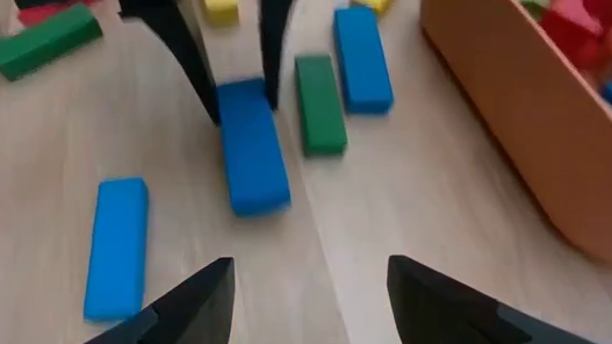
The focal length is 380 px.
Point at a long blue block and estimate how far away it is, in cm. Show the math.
Position in the image: (115, 286)
Endpoints: (111, 320), (128, 179)
Span in the image = √((128 - 111)² + (320 - 179)²) = 142 px
Actual span ≈ 7.5 cm
Depth = focal length × actual span / span in the image = 380 × 7.5 / 142 = 20.1 cm
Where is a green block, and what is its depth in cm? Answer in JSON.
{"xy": [22, 52], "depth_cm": 25.2}
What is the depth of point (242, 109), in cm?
21.4
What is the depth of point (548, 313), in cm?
19.3
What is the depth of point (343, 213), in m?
0.217
